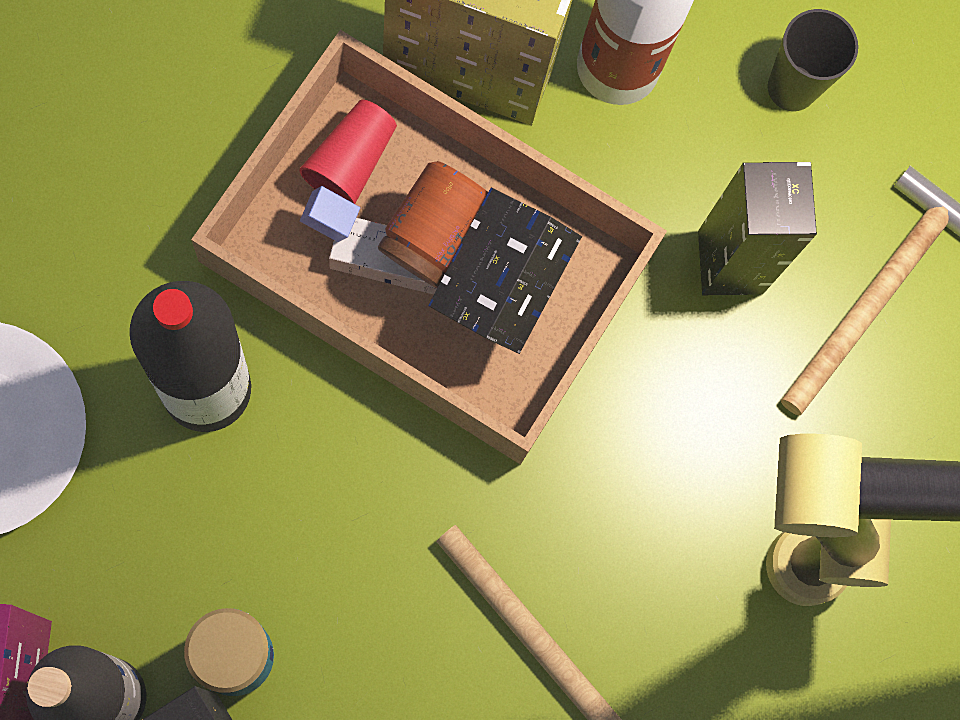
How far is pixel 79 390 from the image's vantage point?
5.270 feet

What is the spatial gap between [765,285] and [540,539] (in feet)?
1.112

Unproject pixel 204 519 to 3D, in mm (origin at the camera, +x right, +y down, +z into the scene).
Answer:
(-266, 154, 1611)

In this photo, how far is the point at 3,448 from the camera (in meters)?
1.609

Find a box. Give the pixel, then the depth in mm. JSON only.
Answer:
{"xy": [757, 228], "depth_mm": 1498}

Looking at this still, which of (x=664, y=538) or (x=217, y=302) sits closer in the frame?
(x=217, y=302)

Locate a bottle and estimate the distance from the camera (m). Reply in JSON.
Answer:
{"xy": [84, 687], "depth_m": 1.341}

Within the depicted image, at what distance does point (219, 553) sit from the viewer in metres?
1.605

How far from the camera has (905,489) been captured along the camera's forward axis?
121.4 centimetres

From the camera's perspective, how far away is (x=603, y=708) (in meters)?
1.574

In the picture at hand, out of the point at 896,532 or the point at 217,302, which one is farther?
the point at 896,532

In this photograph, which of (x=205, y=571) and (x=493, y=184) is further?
(x=493, y=184)

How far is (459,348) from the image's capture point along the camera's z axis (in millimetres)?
1664

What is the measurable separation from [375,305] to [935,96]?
2.084ft

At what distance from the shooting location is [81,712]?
4.424 ft

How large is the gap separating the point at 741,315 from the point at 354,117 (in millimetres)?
438

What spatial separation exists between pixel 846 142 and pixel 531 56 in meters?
0.385

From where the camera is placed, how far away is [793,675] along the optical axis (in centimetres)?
161.8

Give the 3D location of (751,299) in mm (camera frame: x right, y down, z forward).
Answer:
(277, -62, 1701)
